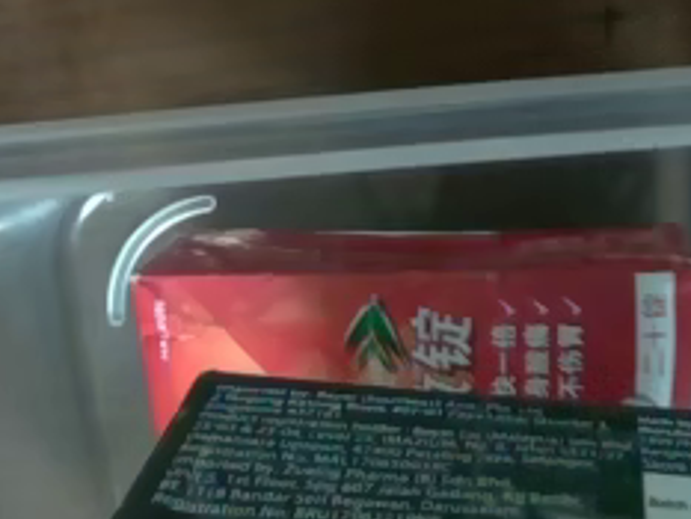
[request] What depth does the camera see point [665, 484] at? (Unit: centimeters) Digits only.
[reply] 6.8
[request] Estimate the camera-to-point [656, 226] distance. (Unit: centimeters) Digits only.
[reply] 16.3
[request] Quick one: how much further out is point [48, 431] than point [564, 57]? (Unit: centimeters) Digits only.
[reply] 2.7
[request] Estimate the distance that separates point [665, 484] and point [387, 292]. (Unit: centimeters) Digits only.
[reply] 7.9
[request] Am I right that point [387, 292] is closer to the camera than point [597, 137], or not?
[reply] yes
